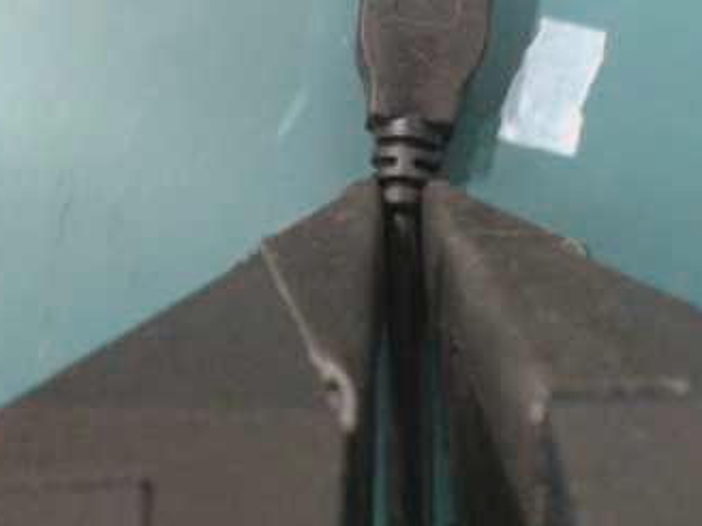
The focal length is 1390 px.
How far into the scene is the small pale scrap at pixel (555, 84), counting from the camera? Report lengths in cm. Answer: Close to 15.1 centimetres.
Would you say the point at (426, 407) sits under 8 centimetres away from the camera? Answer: No.
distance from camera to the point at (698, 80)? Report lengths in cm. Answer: Its depth is about 15.1 centimetres.
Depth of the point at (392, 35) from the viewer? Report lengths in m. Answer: 0.158 metres from the camera.
